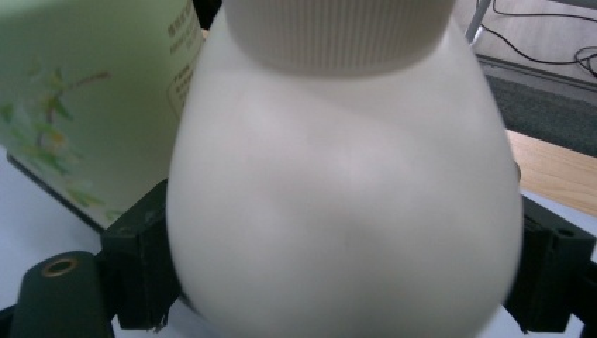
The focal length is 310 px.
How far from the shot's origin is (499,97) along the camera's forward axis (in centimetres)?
118.0

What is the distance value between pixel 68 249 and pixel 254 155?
9.65 inches

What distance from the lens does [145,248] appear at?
0.218 feet

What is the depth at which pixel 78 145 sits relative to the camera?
0.090 m

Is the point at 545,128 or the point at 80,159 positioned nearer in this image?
the point at 80,159

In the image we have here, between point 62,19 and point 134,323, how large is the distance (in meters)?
0.069

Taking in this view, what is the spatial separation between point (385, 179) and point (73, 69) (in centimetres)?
7.8

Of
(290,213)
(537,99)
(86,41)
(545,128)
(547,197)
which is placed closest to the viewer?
(290,213)

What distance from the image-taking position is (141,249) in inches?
2.58

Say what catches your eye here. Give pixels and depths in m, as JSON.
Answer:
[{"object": "cream bottle", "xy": [338, 175], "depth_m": 0.052}, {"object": "green bottle", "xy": [85, 90], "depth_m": 0.080}]

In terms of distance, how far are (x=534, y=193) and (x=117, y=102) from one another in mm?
290

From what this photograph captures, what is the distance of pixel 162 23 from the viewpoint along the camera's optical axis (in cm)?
8.6

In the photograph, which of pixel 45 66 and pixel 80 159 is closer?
pixel 45 66

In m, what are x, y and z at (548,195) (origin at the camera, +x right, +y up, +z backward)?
(0.211, -0.022, -0.255)

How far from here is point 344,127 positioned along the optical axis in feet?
0.182

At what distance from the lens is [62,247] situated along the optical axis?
0.750 feet

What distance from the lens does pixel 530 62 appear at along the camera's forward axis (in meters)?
1.291

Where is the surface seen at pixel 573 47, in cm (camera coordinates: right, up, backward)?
(120.9, 53.2, -133.5)
